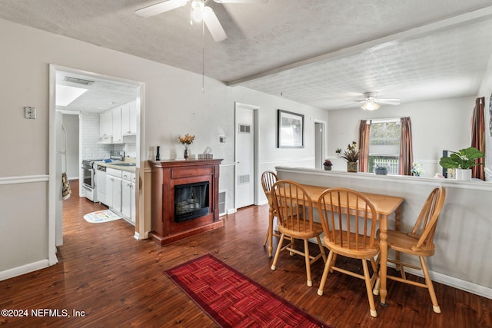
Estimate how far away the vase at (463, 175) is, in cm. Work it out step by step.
Endpoints: (455, 174), (471, 174)
Real size ≈ 15.5 cm
Size in the image = 471 − 455 = 16 px
Focal length ≈ 220 px
Depth = focal length × real size / size in the image = 220 × 15.5 / 16 = 213.1 cm
